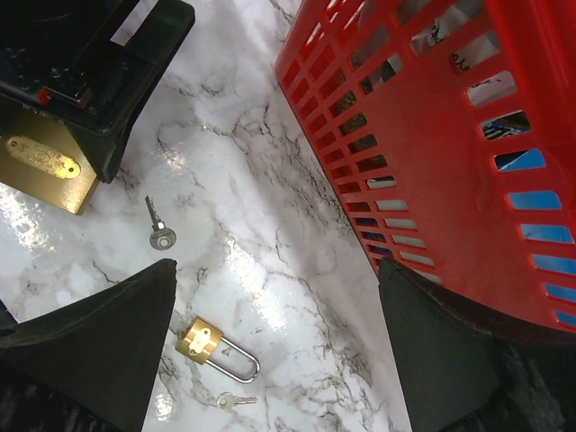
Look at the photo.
Operator: Please say whether the padlock seen at [202, 337] lies to the right of the robot's hand. (yes/no)
Robot: No
Operator: Along the approach axis, how far is the padlock seen at [202, 337] ahead of the jaws? Measure in cm. Tell me briefly.
Robot: 2.7 cm.
